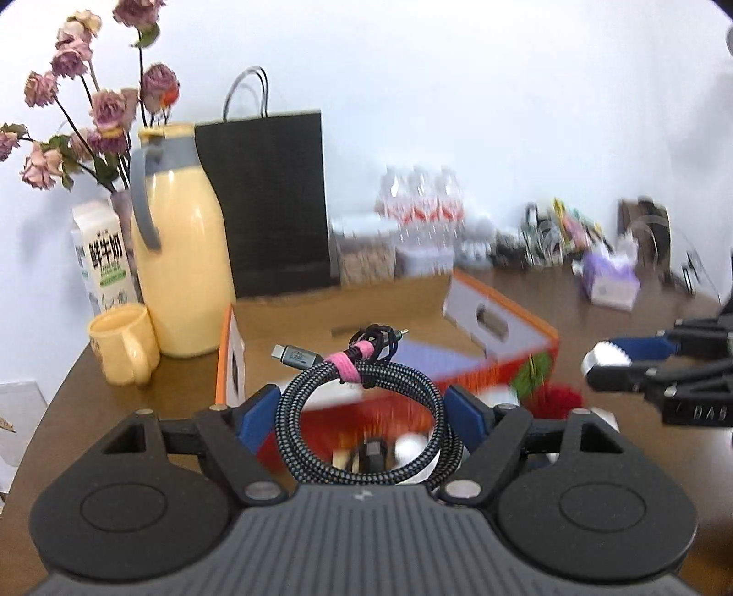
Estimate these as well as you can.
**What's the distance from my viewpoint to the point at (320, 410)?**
about 24.2 centimeters

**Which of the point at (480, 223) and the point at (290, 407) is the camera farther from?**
the point at (480, 223)

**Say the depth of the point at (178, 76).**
about 47.9 centimeters

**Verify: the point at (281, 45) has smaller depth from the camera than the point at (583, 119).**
yes

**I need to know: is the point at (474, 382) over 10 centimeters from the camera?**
yes

